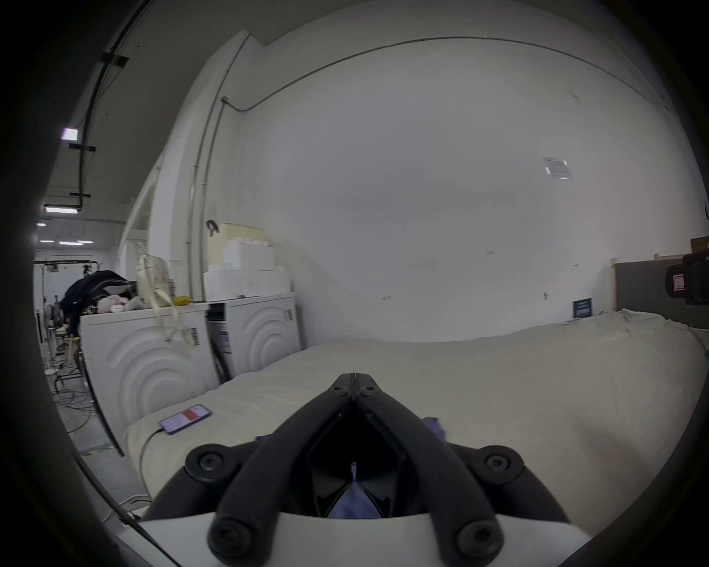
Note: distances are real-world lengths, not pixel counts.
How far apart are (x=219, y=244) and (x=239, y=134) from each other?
1.667m

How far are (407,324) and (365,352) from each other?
12.97 inches

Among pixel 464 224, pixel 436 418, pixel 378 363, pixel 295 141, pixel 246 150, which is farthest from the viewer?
pixel 246 150

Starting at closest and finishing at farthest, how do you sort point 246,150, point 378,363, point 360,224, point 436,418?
point 436,418 → point 378,363 → point 360,224 → point 246,150

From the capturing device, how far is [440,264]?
43.98 inches

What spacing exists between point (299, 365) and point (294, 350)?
1.345 feet

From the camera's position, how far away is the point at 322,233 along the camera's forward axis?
1.391 meters

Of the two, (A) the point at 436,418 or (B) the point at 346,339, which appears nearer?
(A) the point at 436,418

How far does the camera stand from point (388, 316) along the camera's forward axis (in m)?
1.243

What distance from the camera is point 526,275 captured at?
0.929 m

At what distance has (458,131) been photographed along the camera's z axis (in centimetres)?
101.4

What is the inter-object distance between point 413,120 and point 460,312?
1.299 meters

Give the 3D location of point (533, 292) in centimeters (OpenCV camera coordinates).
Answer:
(101.4, 5.0, 91.2)

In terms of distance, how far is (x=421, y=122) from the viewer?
3.580 feet

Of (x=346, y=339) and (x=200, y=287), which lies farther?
(x=200, y=287)

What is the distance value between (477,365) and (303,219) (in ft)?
4.526

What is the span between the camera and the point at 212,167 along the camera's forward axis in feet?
5.058

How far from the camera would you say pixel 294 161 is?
1.467m

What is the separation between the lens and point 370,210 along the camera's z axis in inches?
49.37

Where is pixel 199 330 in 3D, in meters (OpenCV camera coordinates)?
(-0.643, 0.194, 0.698)

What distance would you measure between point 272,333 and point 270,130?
1885 millimetres

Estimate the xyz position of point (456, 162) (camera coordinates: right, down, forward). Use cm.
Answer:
(61.6, -74.0, 104.3)

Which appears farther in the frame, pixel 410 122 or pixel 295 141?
pixel 295 141
